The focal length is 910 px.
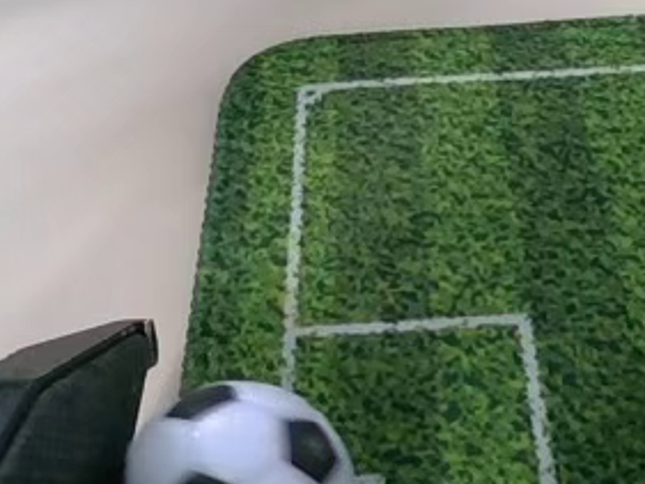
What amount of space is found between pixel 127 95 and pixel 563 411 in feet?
0.29

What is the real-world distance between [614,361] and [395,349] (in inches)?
1.05

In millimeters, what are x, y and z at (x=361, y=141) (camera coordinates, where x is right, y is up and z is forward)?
(6, 15, 137)

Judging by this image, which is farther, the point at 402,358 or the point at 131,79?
the point at 131,79

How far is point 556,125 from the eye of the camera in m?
0.13

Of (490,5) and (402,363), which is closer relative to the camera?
(402,363)

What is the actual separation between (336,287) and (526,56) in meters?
0.06

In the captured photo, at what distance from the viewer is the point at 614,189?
0.12m

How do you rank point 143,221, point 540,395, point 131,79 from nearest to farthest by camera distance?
point 540,395 < point 143,221 < point 131,79

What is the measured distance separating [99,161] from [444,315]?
0.06m

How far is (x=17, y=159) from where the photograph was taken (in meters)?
0.15

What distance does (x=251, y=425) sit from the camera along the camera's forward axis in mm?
87

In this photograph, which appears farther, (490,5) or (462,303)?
(490,5)

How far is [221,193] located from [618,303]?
0.191 ft

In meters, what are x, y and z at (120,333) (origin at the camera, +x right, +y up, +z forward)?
(-0.021, -0.010, 0.099)

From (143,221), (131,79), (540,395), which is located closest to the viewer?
(540,395)

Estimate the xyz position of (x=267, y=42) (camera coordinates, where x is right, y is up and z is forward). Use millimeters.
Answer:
(-9, 34, 158)

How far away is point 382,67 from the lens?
148 mm

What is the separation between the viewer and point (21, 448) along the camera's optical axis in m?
0.07

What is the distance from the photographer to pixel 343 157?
13.5cm

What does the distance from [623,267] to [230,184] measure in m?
0.06

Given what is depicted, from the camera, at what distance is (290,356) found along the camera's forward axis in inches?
4.46

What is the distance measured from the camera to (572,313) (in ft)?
0.37
